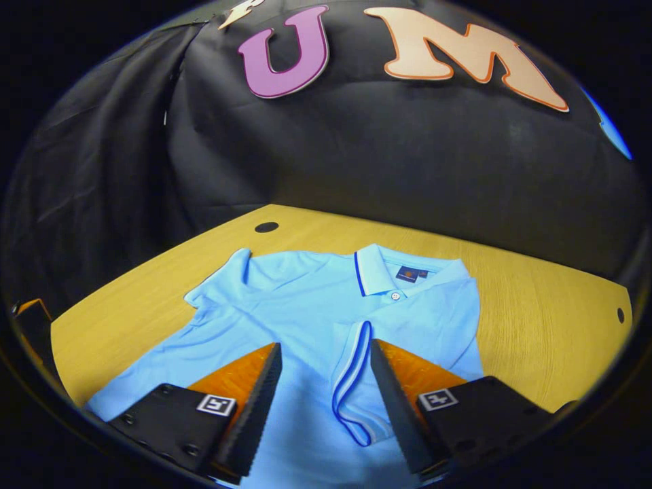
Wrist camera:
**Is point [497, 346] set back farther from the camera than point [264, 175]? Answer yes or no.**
no

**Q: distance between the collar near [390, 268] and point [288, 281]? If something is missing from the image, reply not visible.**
15.1 cm

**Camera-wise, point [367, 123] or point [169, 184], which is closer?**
point [367, 123]

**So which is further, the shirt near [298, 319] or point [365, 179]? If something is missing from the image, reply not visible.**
point [365, 179]

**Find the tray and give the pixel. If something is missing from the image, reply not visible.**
not visible

